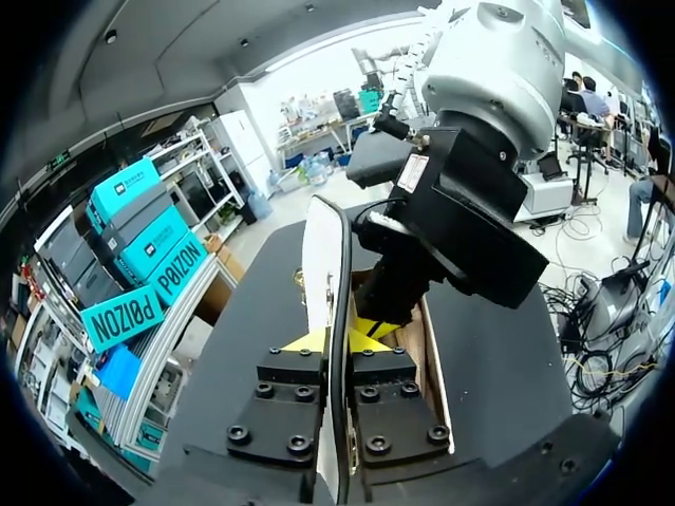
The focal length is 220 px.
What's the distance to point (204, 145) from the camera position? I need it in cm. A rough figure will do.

283 cm.

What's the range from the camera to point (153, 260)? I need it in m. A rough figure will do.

It's 0.68 m away.

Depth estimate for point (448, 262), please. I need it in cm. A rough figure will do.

Looks like 8 cm.

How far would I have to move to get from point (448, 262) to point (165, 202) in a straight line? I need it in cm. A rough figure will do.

I'd say 109 cm.

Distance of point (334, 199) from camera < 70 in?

No

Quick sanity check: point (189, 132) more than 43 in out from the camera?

Yes

